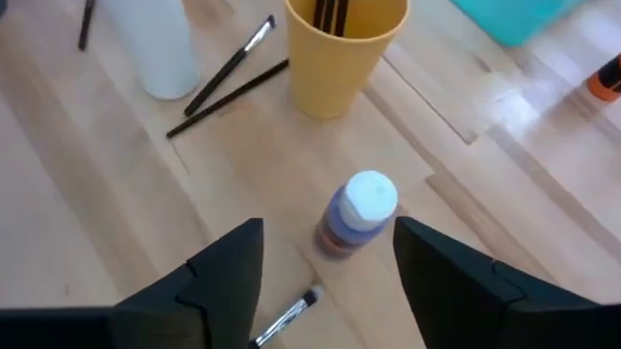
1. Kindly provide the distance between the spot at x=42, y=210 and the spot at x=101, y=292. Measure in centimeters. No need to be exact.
about 8 cm
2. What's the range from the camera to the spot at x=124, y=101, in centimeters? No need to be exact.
about 29 cm
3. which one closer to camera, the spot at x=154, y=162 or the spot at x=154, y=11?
the spot at x=154, y=11
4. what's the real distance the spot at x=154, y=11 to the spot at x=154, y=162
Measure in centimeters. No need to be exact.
about 11 cm
